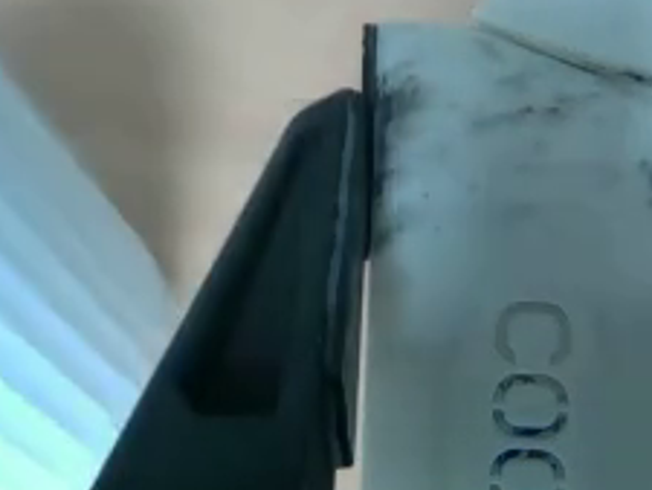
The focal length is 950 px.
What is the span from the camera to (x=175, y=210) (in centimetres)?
48.0

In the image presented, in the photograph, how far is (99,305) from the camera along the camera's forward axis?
13.24 inches

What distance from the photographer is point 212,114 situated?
0.501 metres

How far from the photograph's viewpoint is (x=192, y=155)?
491 millimetres

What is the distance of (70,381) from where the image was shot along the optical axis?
33.2 cm

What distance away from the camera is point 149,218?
0.484 m

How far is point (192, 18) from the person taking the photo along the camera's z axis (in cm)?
54.0

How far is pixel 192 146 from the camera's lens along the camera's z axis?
493 mm
